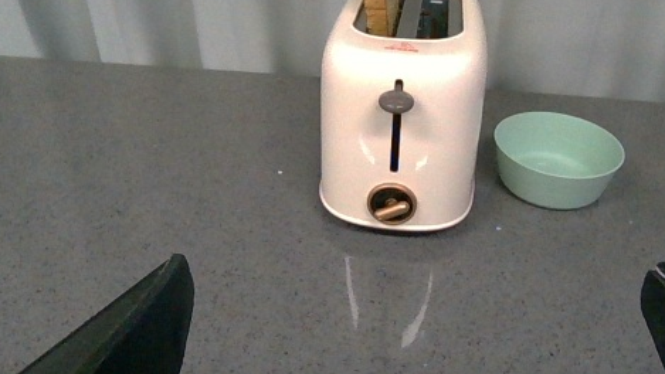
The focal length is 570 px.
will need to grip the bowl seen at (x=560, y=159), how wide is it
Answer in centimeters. About 11.5 centimeters across.
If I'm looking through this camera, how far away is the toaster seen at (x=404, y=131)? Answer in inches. That's 16.4 inches.
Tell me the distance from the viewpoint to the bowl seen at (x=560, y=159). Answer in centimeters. Approximately 58.7 centimeters.
